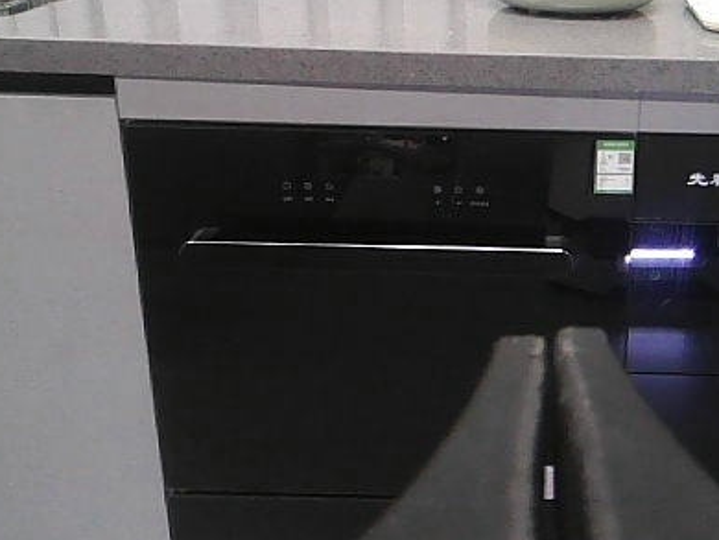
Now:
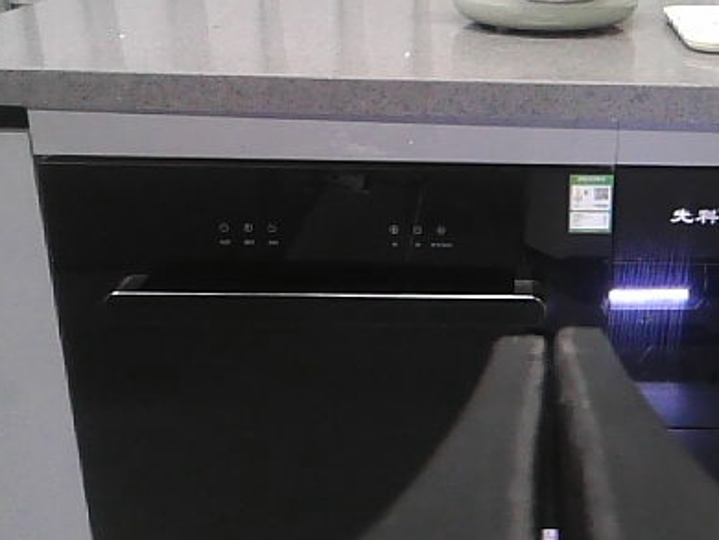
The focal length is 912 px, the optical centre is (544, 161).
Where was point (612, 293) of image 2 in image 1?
[634, 251]
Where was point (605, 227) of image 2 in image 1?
[628, 189]
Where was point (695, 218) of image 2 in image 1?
[710, 181]
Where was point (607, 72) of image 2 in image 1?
[630, 49]
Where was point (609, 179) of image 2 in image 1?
[631, 145]
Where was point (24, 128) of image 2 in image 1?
[112, 94]
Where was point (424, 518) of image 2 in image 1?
on the gripper
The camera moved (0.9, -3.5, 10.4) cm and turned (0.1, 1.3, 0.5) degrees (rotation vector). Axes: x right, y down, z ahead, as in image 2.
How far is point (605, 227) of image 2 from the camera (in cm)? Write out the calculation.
In image 1: (628, 189)
Lens distortion: small
With the camera's turn undone = (628, 189) rotated by (-0.1, -1.3, -0.5) degrees = (607, 190)
Disparity in y = 190 - 227 = -37 px
Pixels from centre = 190 - 161 = 29 px
Depth = (focal length * move down - pixels from centre * move ahead) / disparity = (912 * (-3.5) - 29 * 10.4) / (-37) = (-3192 - 301.6) / (-37) = -3493.6 / (-37) = 94.4 cm
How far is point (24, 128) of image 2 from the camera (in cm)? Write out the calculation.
In image 1: (112, 94)
Lens distortion: small
With the camera's turn undone = (112, 94) rotated by (-0.1, -1.3, -0.5) degrees = (86, 99)
Disparity in x = 86 - 24 = 62 px
Pixels from centre = 86 - 544 = -458 px
Depth = (focal length * move right - pixels from centre * move ahead) / disparity = (912 * 0.9 - (-458) * 10.4) / 62 = (820.8 - (-4763.2)) / 62 = 5584 / 62 = 90.1 cm
